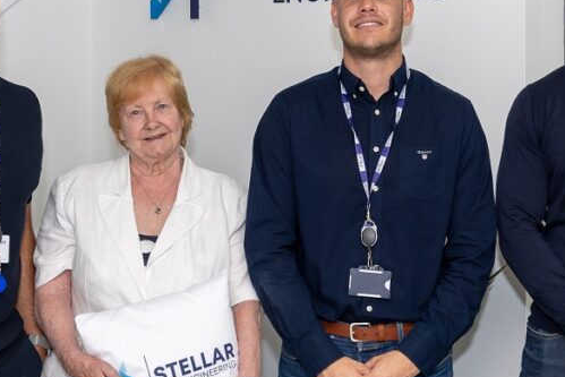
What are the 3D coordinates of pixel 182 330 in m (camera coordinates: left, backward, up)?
(0.23, -2.69, -0.32)

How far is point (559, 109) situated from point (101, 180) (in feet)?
3.71

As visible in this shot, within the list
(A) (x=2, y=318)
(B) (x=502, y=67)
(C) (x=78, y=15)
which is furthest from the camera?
(C) (x=78, y=15)

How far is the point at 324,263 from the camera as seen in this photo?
2733 millimetres

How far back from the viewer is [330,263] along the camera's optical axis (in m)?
2.73

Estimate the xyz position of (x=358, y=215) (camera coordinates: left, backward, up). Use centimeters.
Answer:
(-18, -274, -6)

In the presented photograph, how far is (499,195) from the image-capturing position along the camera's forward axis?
282cm

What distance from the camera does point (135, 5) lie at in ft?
13.6

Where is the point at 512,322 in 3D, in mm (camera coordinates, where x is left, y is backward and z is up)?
(-657, -3400, -381)

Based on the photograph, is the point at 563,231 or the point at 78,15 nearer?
the point at 563,231

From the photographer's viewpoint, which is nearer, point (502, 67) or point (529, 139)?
point (529, 139)

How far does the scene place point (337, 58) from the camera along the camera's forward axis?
363 cm

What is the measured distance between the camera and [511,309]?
3400 millimetres

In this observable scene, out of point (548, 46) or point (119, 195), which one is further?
point (548, 46)

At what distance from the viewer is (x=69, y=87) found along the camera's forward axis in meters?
4.21

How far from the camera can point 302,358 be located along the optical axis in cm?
271

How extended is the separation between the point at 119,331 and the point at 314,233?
0.50 meters

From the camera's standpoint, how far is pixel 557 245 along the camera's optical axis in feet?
9.11

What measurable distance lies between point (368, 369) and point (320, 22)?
4.58 ft

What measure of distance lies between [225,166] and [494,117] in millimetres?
1009

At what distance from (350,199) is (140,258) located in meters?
0.53

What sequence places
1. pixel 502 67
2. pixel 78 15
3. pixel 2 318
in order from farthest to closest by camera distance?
1. pixel 78 15
2. pixel 502 67
3. pixel 2 318

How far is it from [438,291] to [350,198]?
0.96ft
